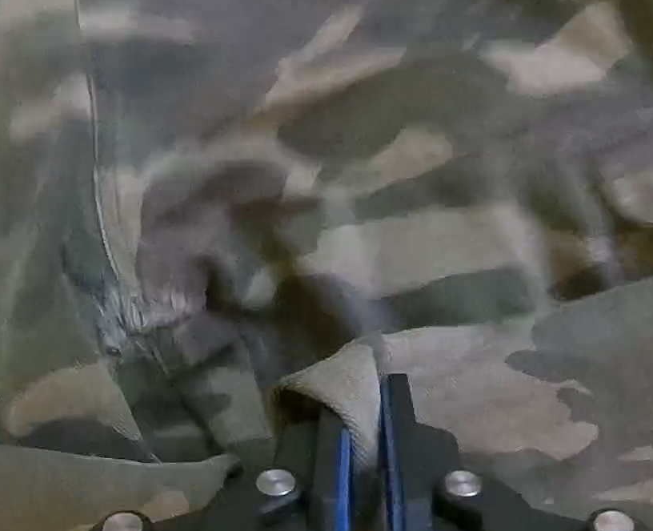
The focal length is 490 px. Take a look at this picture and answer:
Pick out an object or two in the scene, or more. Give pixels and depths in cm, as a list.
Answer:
- leg hem [595, 388]: 15.6 cm

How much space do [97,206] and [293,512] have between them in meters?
0.117

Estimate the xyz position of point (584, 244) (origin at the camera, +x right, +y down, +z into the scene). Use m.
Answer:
(0.094, -0.008, 0.164)

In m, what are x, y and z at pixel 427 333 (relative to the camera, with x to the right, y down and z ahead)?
(0.033, 0.022, 0.157)

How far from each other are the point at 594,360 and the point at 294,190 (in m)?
0.123

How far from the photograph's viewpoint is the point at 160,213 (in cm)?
15.1

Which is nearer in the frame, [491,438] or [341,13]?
[491,438]

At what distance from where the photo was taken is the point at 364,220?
6.37 inches

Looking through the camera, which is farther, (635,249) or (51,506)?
(635,249)

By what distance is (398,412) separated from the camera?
0.337 ft

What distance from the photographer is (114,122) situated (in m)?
0.151

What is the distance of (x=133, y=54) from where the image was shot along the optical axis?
0.522ft

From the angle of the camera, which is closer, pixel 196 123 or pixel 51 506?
pixel 51 506

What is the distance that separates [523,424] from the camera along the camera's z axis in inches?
6.05

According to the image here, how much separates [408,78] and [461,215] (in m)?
0.056

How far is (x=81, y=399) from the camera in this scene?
13.0 cm

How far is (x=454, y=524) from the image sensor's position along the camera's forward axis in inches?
2.77

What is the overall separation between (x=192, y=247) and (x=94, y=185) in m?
0.040
